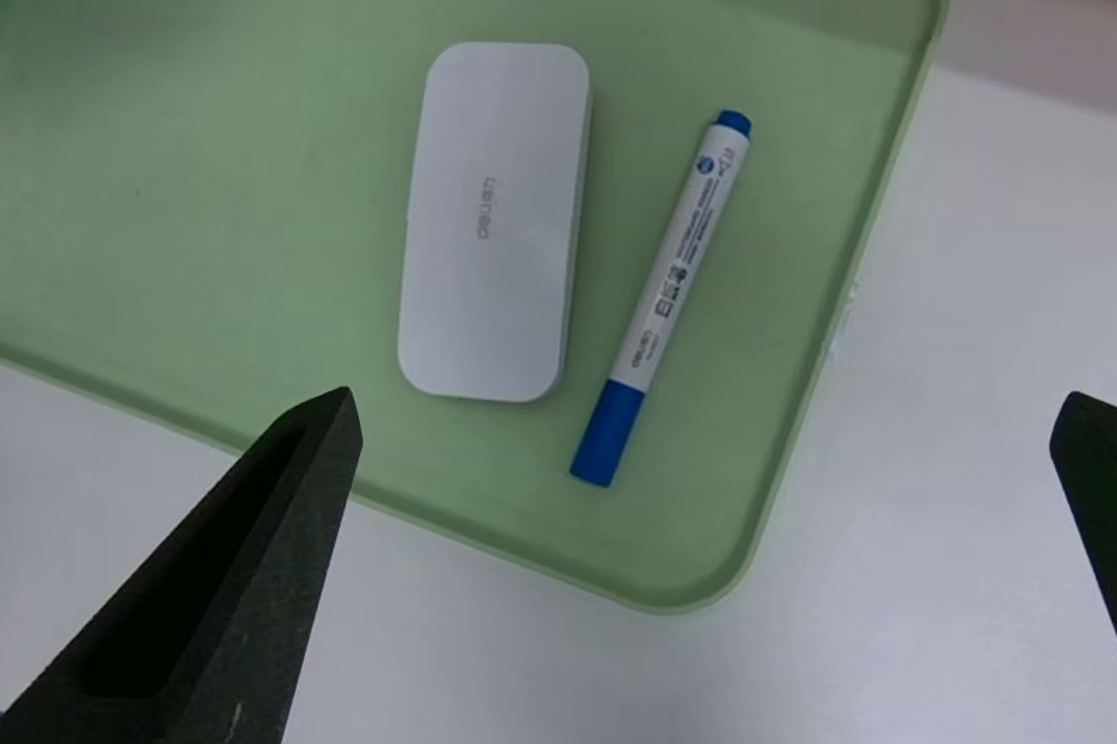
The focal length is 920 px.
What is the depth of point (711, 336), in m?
0.34
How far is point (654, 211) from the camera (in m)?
0.35
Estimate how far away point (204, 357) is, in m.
0.37
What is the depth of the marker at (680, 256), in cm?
33.5
